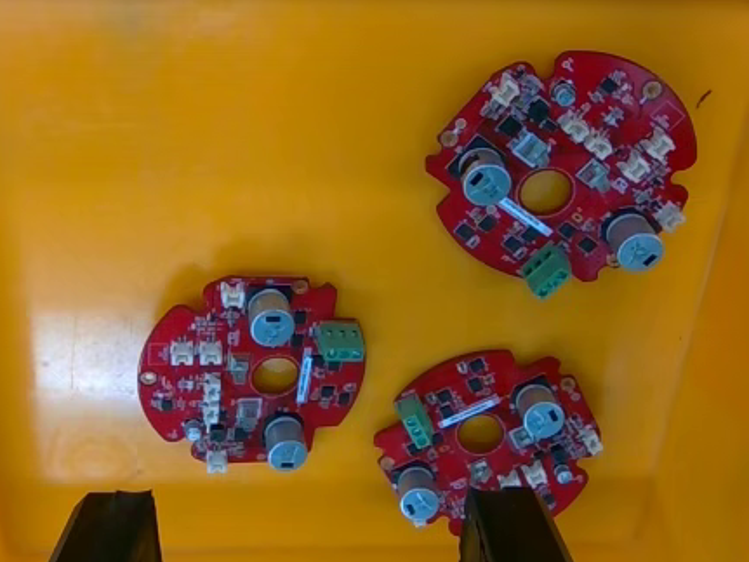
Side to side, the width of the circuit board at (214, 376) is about nine centimetres.
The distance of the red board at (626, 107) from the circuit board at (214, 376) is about eighteen centimetres.
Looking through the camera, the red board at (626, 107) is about twenty-three centimetres away.
